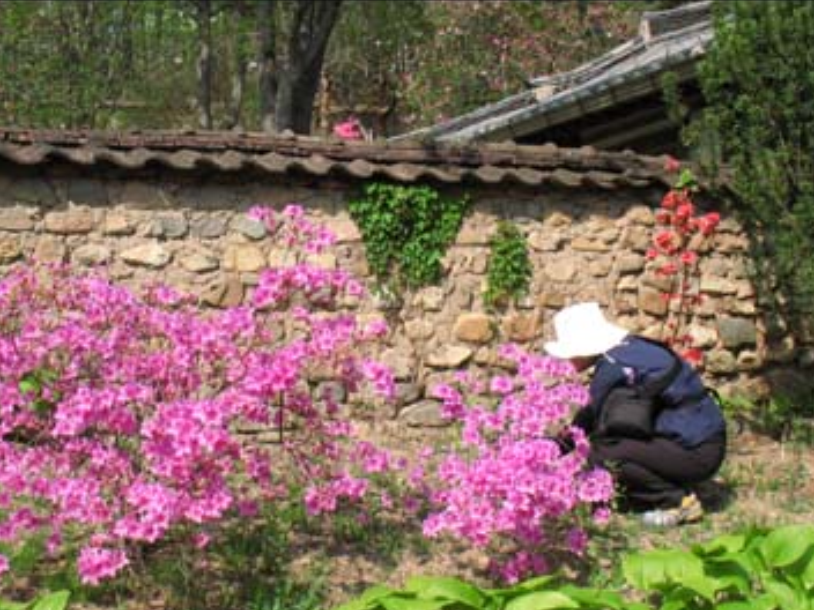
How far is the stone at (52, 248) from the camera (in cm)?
685.9
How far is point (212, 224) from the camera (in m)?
7.05
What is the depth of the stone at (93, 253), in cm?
691.0
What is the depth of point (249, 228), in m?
7.11
